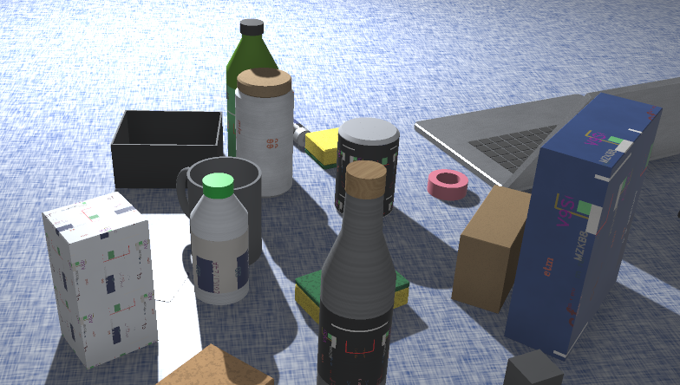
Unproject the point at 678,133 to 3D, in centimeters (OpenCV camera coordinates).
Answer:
(47.3, -8.3, 108.4)

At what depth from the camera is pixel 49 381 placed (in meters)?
0.692

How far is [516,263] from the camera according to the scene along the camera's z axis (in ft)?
2.732

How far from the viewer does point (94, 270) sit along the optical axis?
0.666 m

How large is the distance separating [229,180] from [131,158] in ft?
0.891

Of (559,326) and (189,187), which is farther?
(189,187)

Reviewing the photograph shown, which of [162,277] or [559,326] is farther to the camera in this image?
[162,277]

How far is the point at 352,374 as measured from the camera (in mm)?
632

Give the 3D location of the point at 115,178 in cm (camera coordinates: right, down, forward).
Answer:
(-28.5, -1.8, 99.3)

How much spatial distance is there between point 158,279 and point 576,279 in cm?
42.7

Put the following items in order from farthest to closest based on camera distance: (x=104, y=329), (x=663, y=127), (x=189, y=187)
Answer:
(x=663, y=127) → (x=189, y=187) → (x=104, y=329)

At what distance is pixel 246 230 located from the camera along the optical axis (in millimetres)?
781

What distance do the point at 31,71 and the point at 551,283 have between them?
99.7 cm

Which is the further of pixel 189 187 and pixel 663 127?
pixel 663 127

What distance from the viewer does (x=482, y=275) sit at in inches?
31.29

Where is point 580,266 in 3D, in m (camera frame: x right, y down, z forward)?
(0.216, 0.066, 0.696)

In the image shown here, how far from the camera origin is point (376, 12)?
175.5 cm

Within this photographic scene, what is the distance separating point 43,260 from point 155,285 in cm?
13.5

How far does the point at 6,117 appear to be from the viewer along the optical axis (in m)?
1.172

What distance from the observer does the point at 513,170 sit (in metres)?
1.069

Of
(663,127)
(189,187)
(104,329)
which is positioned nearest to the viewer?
(104,329)

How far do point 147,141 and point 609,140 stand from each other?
64.5cm

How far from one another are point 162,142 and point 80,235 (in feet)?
1.478
